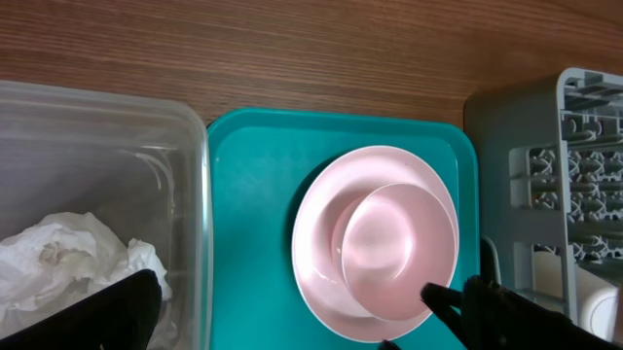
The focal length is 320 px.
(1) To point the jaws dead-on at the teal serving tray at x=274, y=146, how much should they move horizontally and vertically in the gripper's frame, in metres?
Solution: left 0.035 metres, down 0.031 metres
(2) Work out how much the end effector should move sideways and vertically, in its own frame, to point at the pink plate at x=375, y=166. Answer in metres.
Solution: right 0.063 metres, down 0.058 metres
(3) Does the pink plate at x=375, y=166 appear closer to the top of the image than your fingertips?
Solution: yes
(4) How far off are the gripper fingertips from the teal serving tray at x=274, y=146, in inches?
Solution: 8.2 inches
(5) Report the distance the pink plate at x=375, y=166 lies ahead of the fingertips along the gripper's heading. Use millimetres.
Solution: 217 millimetres
